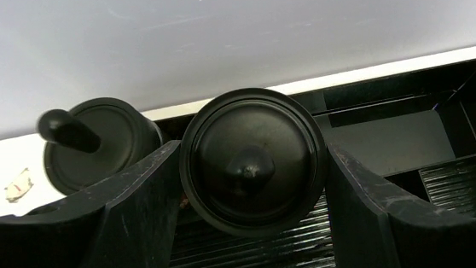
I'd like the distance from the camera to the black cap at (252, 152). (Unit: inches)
About 4.8 inches
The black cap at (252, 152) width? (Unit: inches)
About 2.3 inches
